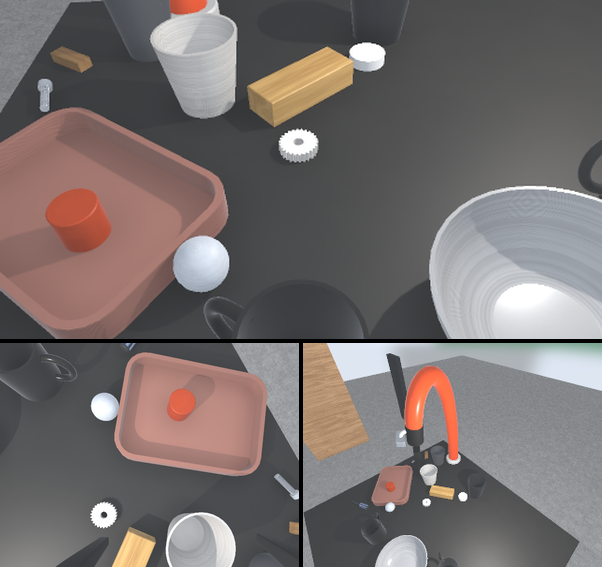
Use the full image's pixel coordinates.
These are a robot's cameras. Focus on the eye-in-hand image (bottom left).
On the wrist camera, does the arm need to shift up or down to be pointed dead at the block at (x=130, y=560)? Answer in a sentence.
To face the block at (x=130, y=560) head-on, the arm should shift in its camera frame down.
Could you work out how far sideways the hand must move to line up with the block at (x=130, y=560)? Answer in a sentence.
The lateral shift required before the jaws line up with the block at (x=130, y=560) is 6.3 cm left.
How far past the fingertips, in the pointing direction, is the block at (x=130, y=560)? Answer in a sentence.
Depth-wise, along the approach, the block at (x=130, y=560) lies in front of the fingers by 15.4 cm.
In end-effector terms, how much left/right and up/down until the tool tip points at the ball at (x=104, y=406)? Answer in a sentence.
Centering the claw on the ball at (x=104, y=406) means moving it 10.2 cm left and 13.9 cm up.
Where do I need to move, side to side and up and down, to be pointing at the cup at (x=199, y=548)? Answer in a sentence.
For the TCP to aim directly at the cup at (x=199, y=548), the required in-plane correction is 4.3 cm right and 8.1 cm down.
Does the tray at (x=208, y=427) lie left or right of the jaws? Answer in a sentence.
With respect to the fingers, the tray at (x=208, y=427) is located on the right.
